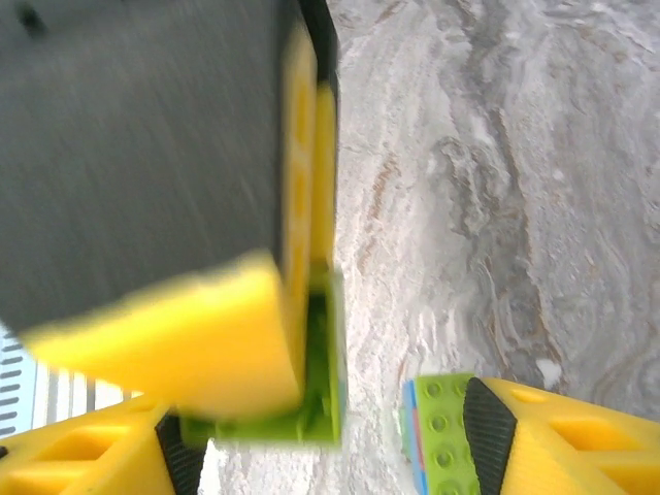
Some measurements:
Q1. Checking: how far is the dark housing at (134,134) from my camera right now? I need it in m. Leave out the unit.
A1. 0.044

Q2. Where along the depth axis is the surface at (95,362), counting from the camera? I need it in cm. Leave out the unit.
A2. 5.1

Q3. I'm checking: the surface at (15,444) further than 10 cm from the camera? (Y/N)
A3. N

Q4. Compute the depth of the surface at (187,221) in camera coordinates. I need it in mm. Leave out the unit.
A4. 45

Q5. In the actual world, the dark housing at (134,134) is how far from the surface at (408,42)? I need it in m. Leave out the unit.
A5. 0.463

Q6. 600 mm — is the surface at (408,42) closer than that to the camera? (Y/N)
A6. Y

